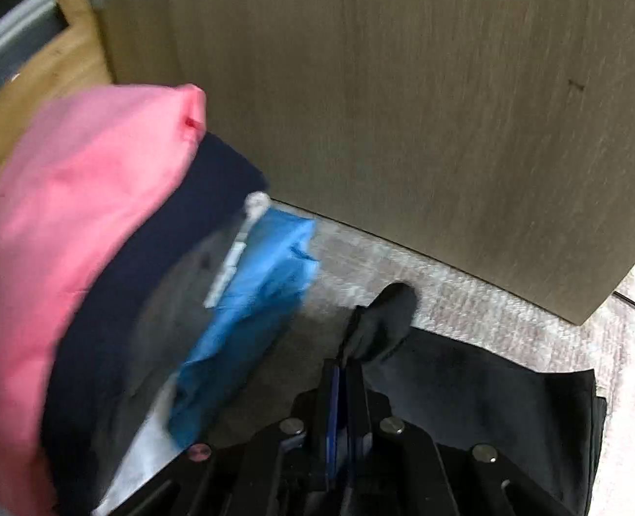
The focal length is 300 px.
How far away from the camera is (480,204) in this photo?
119 mm

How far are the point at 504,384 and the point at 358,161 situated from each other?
151 millimetres

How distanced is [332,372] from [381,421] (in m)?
0.03

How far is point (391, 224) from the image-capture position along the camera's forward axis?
0.16 meters

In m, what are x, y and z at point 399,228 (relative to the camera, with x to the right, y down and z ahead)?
(0.044, -0.017, 0.159)

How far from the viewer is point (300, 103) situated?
0.451 ft

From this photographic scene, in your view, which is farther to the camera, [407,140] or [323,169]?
[323,169]

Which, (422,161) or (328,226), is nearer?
(422,161)

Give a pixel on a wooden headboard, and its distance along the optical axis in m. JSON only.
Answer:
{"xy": [438, 108], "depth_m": 0.103}

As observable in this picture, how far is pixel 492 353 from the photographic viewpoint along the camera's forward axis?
0.15 metres

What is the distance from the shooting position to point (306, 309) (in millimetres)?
199

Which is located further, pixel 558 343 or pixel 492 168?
pixel 558 343

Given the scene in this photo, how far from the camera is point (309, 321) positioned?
0.635ft

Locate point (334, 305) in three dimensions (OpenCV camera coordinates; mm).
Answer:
(11, 32, 198)

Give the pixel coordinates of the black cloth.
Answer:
(487, 393)

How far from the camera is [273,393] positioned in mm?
167

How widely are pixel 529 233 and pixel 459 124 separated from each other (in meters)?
0.06

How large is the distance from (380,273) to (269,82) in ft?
0.47

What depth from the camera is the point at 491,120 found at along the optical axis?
0.09m
